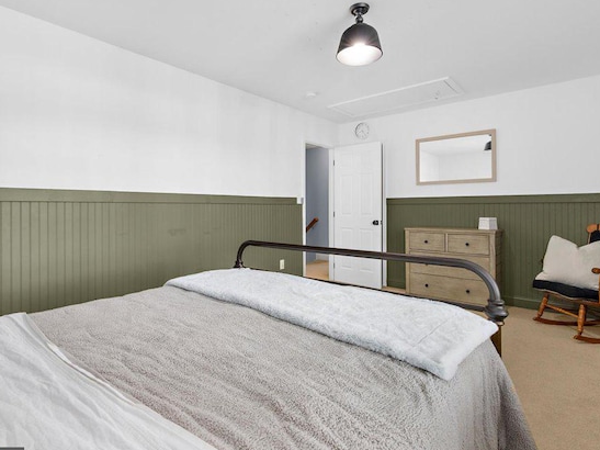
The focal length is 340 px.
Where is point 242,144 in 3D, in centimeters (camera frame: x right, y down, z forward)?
(-67, -95, 398)

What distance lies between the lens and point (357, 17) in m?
2.37

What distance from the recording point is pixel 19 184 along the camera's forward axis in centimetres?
238

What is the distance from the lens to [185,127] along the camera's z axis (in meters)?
3.38

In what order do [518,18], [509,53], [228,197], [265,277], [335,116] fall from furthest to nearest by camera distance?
[335,116]
[228,197]
[509,53]
[518,18]
[265,277]

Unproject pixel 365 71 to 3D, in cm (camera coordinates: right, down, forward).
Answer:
(66, -154, 341)

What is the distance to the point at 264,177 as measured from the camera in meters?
4.27

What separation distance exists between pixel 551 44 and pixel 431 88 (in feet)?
3.77

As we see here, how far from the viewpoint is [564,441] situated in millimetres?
1790

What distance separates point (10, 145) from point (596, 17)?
4.28 m

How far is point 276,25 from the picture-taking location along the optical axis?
2.54 metres

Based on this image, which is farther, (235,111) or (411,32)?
(235,111)

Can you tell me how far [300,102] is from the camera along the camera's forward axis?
4369 millimetres

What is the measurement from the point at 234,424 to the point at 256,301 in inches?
33.7

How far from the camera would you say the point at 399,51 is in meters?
2.97

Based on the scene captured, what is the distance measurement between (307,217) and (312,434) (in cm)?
665

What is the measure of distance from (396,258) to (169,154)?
2462 mm

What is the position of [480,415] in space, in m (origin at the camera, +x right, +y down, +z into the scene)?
(0.59, 0.62, 1.17)

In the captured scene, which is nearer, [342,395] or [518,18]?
[342,395]

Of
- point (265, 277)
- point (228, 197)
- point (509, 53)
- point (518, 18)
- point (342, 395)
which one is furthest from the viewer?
point (228, 197)

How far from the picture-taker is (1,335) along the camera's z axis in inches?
47.8

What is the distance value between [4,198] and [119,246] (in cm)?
87
